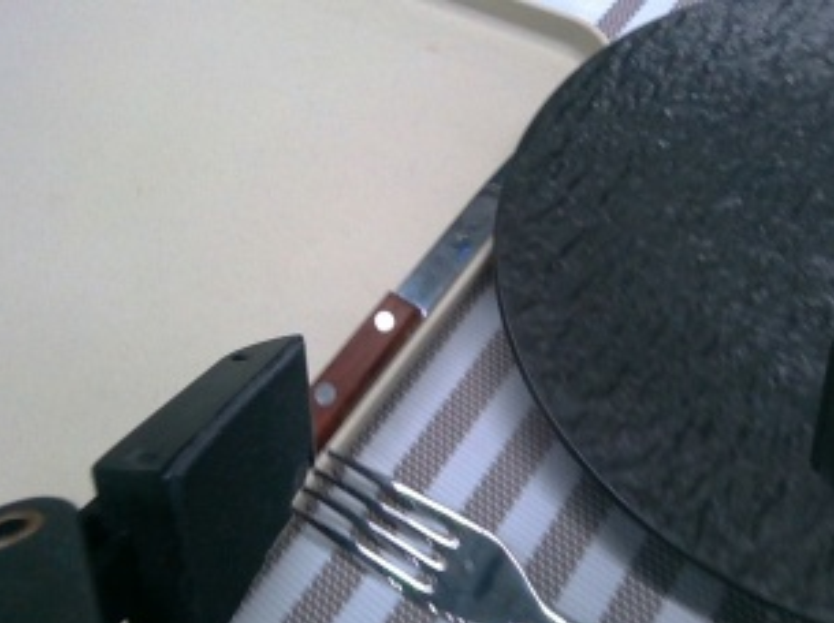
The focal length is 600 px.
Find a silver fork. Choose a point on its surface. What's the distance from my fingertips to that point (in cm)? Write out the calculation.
Where the fingertips would meet: at (554, 362), depth ≈ 11.2 cm
Silver fork: at (438, 556), depth ≈ 15.8 cm
Ahead = object depth − fingertip depth = 15.8 − 11.2 = 4.6 cm
Right of the fingertips ≈ -2.7 cm
Down from the fingertips ≈ 5.4 cm
Distance = √(ahead² + right² + down²) = √(4.6² + (-2.7)² + 5.4²) = 7.6 cm
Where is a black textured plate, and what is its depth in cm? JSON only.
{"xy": [797, 181], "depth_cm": 18.9}
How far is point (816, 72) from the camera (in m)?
0.203
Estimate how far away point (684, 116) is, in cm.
20.0
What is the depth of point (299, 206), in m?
0.214
